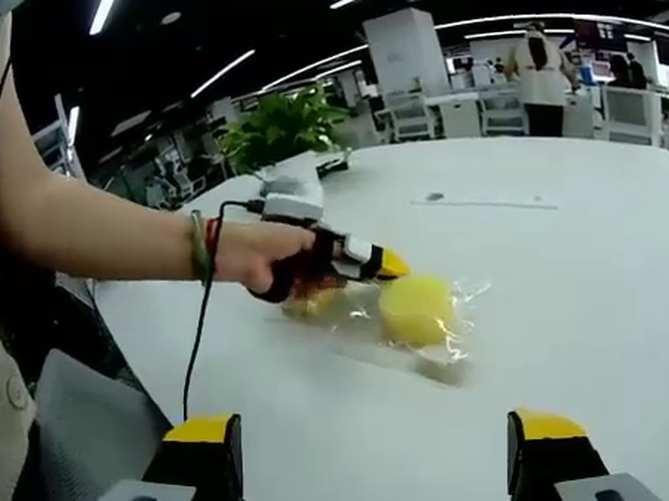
Suppose the round yellow silicone block near (416, 304) slid a tiny bit left within the picture. Would its on-screen distance from the white strip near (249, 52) grow?
No
If an ultrasonic sensor beside the lens pinged both, which echo would return first: the round yellow silicone block near (416, 304) or the green plant?
The round yellow silicone block
If you number the objects in this photo along a horizontal line so that the round yellow silicone block near (416, 304) gets a smaller number than the green plant, do you start counting from the right or left?
Right
